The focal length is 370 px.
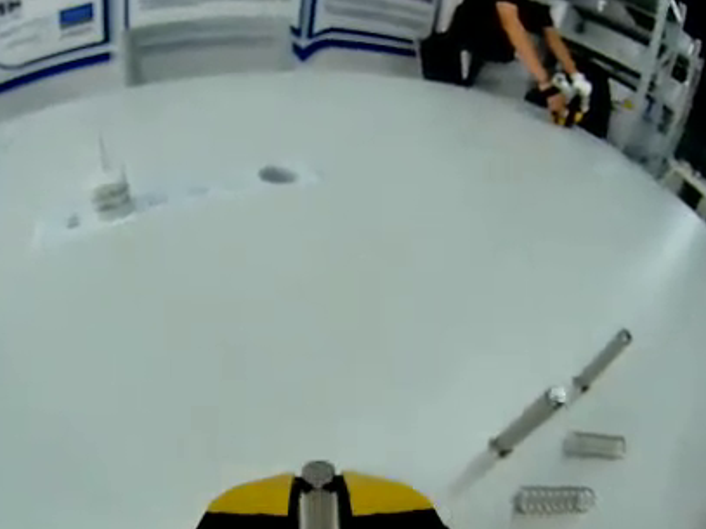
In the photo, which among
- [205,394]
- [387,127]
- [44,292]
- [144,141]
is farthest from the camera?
[387,127]

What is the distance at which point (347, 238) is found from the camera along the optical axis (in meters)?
0.309

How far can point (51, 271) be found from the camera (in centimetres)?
21.7

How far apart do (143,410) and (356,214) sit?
248 millimetres

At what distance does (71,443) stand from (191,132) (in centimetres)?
42.8

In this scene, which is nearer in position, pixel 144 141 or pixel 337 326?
pixel 337 326

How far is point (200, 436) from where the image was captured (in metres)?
0.158

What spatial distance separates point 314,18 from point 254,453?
7.393 feet

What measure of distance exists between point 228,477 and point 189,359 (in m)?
0.075

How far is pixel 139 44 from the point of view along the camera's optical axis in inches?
25.01

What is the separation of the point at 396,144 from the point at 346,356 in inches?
15.20

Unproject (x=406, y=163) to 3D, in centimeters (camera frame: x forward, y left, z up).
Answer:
(46.7, -7.2, 13.2)

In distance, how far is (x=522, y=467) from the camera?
6.89 inches

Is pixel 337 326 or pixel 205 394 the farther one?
pixel 337 326

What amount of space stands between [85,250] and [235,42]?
2.456ft

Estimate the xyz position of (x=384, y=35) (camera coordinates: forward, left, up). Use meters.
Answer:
(2.084, -0.246, 1.508)

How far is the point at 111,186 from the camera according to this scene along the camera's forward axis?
0.257 m

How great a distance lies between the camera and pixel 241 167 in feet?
1.257

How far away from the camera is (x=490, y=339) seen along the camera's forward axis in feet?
0.820

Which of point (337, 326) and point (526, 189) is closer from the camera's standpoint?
point (337, 326)

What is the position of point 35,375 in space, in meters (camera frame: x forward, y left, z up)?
(0.153, 0.190, -0.063)

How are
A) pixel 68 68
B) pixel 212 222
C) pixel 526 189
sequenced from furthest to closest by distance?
pixel 68 68 → pixel 526 189 → pixel 212 222

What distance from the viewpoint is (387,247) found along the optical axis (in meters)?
0.311
